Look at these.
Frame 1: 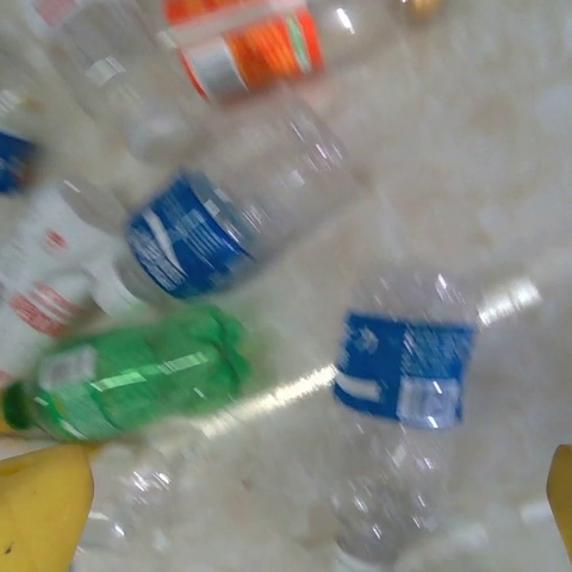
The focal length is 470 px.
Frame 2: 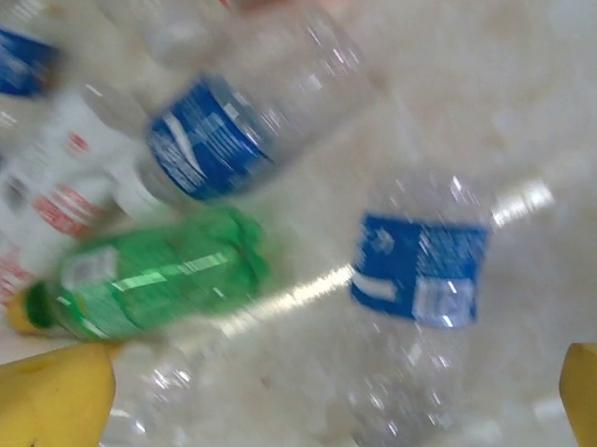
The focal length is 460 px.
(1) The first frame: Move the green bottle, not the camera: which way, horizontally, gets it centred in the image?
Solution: right
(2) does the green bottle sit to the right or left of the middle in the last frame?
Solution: left
